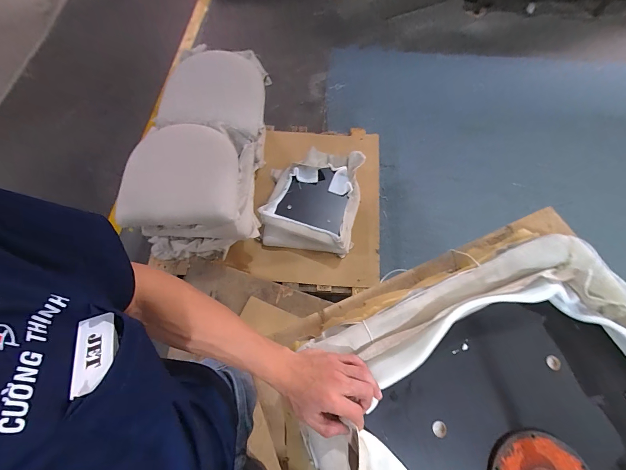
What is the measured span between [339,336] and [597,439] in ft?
1.334

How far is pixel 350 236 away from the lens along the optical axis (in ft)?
5.100

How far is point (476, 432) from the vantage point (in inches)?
17.59

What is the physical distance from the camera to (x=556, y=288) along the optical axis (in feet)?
1.579

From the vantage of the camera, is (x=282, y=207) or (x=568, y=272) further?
(x=282, y=207)

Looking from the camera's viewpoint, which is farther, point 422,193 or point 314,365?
point 422,193

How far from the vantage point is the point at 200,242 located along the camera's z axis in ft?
4.568

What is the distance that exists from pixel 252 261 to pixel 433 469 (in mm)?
1283

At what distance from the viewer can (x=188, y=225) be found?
1.254 metres

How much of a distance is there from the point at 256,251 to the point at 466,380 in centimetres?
127.2

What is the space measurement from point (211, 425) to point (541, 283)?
0.552m

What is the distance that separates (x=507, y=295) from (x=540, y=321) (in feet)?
0.305

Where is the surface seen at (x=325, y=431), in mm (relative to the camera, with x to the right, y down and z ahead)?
(17, 264, 401)

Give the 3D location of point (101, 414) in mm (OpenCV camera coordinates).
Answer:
(-138, 117, 199)

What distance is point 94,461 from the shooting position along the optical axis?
0.634 feet

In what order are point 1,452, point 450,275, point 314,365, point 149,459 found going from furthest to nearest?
point 450,275 > point 314,365 > point 149,459 > point 1,452

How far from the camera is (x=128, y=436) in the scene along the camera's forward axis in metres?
0.222

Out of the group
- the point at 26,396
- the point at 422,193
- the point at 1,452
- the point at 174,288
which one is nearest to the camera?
the point at 1,452

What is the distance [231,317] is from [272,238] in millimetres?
1200

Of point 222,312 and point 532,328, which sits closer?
point 222,312

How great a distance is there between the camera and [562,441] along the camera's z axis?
0.432 m

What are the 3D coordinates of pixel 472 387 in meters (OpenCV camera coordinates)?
(0.255, 0.244, 0.470)

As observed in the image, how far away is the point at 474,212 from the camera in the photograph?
201.0 cm
